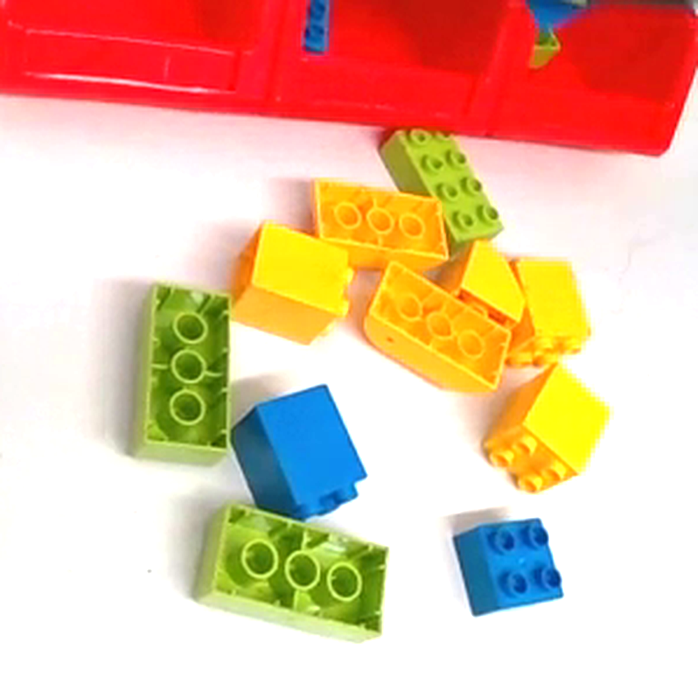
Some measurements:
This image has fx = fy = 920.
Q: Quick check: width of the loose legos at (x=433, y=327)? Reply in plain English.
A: Measured across, the loose legos at (x=433, y=327) comes to 1.4 in.
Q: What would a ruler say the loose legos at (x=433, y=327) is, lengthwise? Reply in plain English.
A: The span of the loose legos at (x=433, y=327) along its longest direction is 2.5 in.
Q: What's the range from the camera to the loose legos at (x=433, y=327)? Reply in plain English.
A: The camera is separated from the loose legos at (x=433, y=327) by 15.7 in.
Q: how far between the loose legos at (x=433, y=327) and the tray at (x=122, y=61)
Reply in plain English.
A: The estimated distance from the tray at (x=122, y=61) to the loose legos at (x=433, y=327) is 6.8 in.
